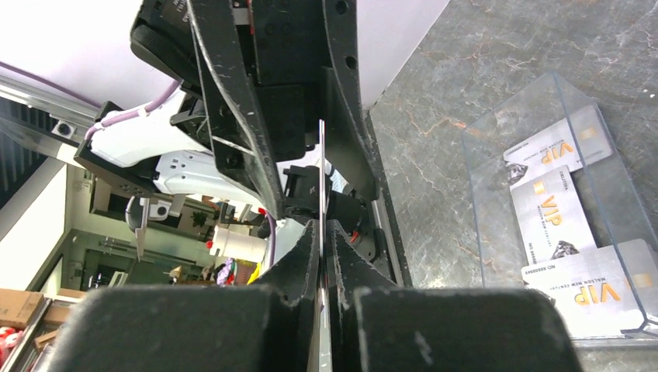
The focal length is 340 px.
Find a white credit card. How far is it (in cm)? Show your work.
Position in the image: (555, 232)
Edge pixels: (519, 225), (581, 206)
Size in pixels = sqrt((581 - 519)^2 + (225 - 206)^2) = 65 px
Actual size ≈ 5.3 cm
Depth = focal length * actual size / size in pixels = 340 * 5.3 / 65 = 27.7 cm
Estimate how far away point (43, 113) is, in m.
0.739
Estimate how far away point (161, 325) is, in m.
0.031
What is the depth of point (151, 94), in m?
0.711
